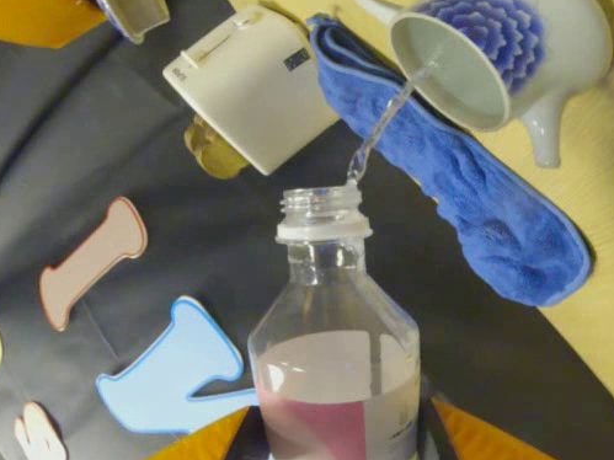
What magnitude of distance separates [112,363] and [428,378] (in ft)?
1.728

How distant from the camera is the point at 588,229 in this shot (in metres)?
0.240

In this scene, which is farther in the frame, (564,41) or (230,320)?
(230,320)

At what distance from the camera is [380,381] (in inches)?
4.31

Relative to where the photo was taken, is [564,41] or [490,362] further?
[490,362]

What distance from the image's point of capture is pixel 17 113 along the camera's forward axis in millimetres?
694

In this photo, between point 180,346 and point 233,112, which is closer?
point 233,112

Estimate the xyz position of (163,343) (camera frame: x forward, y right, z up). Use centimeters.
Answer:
(57.4, -23.1, -20.3)

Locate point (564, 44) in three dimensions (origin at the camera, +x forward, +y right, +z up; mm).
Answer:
(101, 88, 75)

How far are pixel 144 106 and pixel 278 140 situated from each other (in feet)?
1.238

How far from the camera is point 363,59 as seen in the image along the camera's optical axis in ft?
1.039

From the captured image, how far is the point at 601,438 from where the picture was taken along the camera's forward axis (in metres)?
0.374

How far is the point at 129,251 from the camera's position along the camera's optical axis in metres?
0.631

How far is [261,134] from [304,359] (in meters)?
0.405

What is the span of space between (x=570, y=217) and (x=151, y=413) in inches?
26.07

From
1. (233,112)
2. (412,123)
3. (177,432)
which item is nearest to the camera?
(412,123)

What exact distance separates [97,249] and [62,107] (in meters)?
0.429

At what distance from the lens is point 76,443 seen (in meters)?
0.604

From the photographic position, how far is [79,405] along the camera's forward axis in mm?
614

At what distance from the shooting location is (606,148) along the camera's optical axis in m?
0.170

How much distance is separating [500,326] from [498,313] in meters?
0.021

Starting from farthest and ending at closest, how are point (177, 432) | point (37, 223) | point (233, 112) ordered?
point (37, 223), point (177, 432), point (233, 112)

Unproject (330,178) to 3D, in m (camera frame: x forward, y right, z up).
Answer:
(0.548, 0.032, 0.082)
